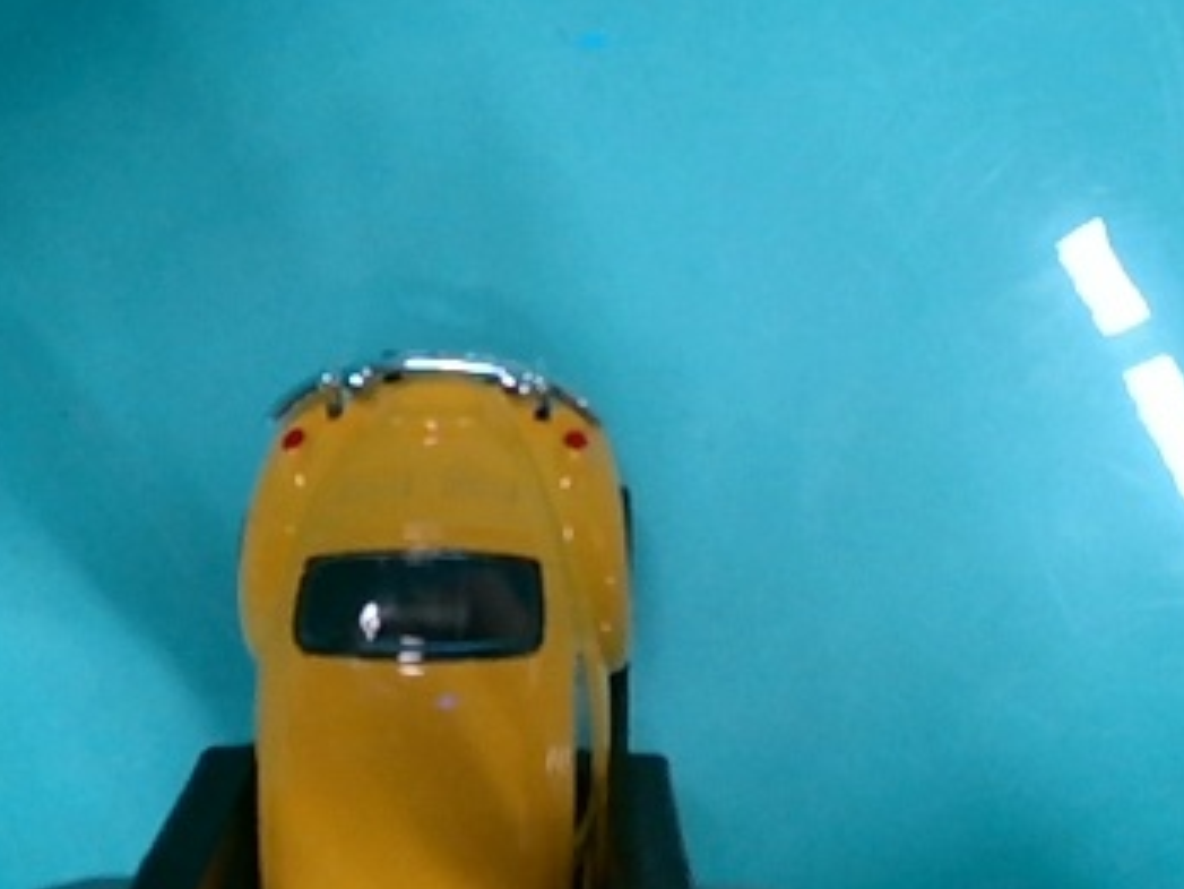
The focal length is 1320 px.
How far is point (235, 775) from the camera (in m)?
0.150
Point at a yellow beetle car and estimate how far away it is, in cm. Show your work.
Pixel: (439, 524)
Endpoints: (259, 758), (608, 758)
Apparent size = 608 − 259 = 349 px
Real size ≈ 3.8 cm
Distance from the camera = focal length × real size / apparent size = 1320 × 3.8 / 349 = 14.4 cm
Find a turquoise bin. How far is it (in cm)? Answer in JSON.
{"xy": [961, 15], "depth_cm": 15.9}
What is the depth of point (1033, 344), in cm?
17.0
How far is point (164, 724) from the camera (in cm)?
19.2
